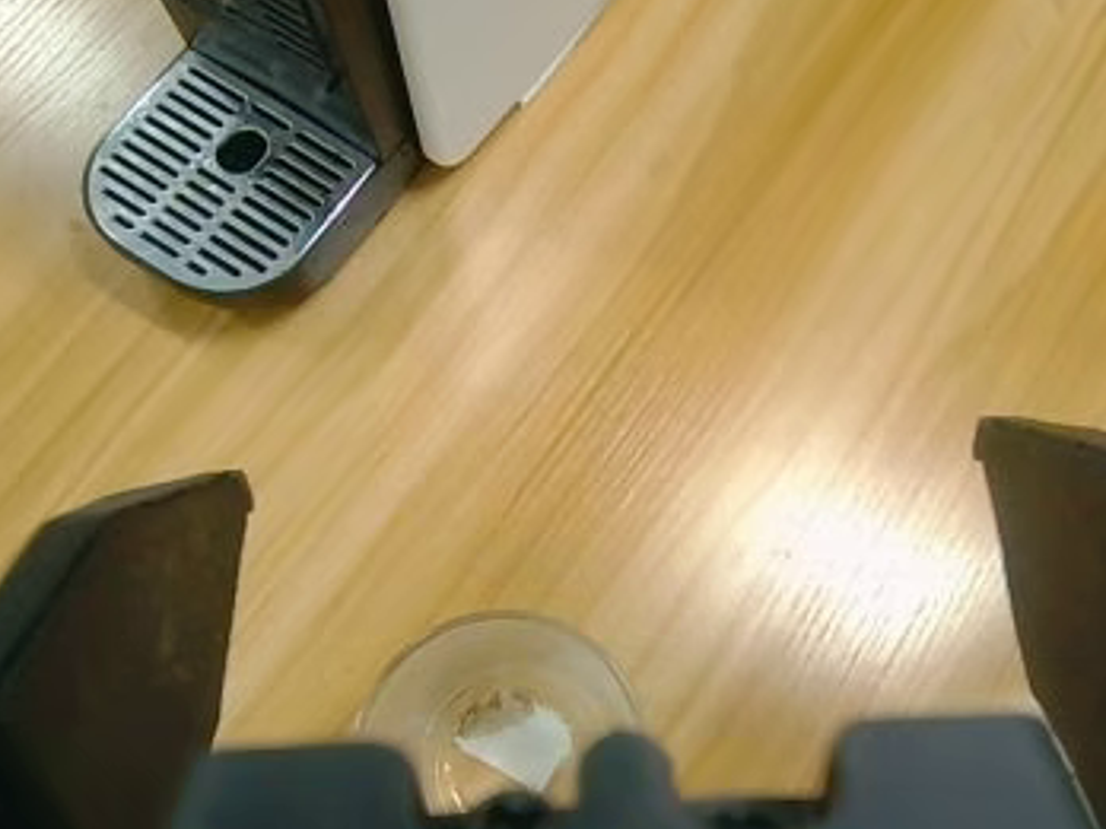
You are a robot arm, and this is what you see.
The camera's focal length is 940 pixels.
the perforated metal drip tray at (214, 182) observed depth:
32.4 centimetres
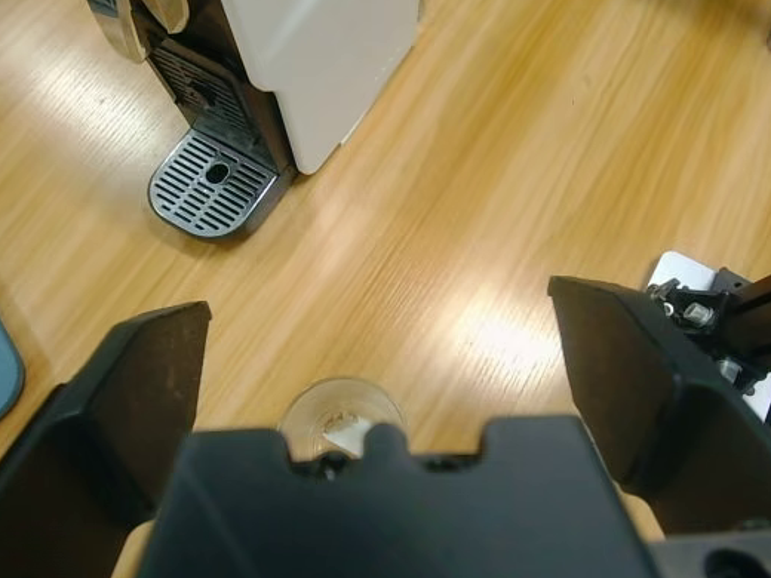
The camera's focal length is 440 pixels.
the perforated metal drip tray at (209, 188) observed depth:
33.7 centimetres
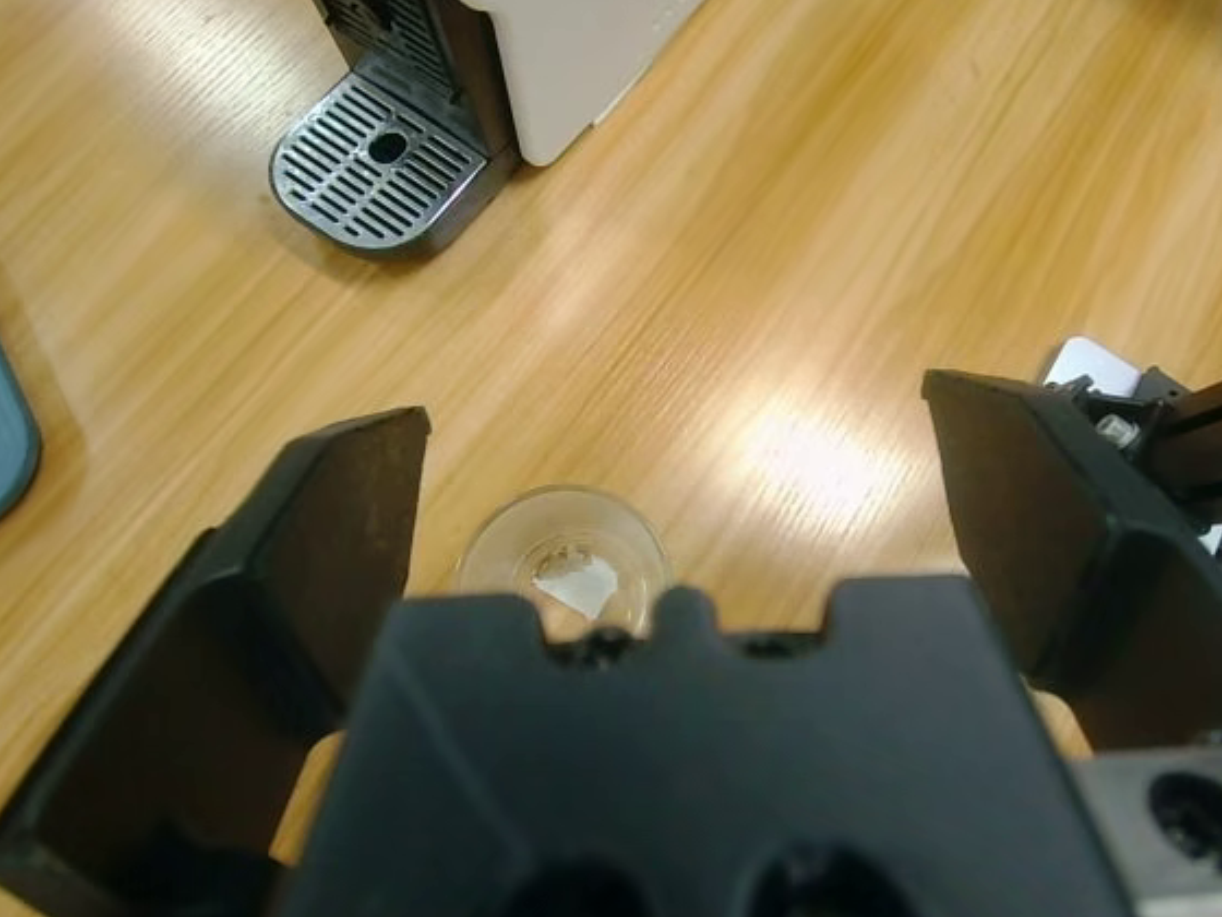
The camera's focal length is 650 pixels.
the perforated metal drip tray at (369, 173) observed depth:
30.2 centimetres
